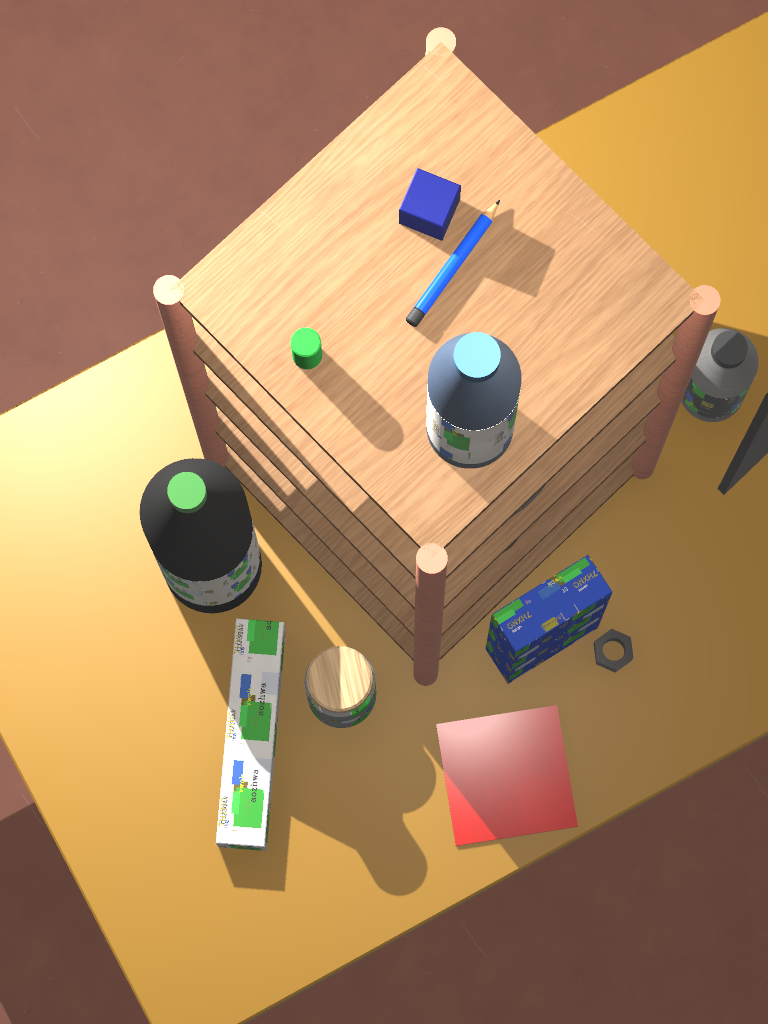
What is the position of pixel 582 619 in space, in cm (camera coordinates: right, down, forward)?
(16.7, 9.1, 237.3)

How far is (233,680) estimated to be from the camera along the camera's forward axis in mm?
2450

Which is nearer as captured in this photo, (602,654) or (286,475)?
(286,475)

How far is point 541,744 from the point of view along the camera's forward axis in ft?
8.11

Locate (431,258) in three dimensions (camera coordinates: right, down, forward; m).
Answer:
(0.034, -0.181, 2.009)

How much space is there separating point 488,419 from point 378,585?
537 millimetres

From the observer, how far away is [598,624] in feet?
8.12

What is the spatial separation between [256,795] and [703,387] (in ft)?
1.72

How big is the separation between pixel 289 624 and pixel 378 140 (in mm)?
604

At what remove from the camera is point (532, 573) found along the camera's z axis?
2.51m

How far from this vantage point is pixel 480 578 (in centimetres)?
236.4

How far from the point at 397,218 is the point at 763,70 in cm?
70.9

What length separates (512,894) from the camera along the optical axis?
312.5cm

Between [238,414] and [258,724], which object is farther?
[258,724]

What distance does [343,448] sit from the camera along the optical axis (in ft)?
6.50

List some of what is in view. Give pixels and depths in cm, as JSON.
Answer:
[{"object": "cylinder", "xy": [306, 348], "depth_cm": 195.9}, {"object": "box", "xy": [547, 619], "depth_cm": 231.6}]

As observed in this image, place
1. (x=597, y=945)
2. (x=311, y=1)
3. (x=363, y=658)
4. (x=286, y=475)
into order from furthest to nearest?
1. (x=311, y=1)
2. (x=597, y=945)
3. (x=363, y=658)
4. (x=286, y=475)

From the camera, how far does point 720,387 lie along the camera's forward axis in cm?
243.1
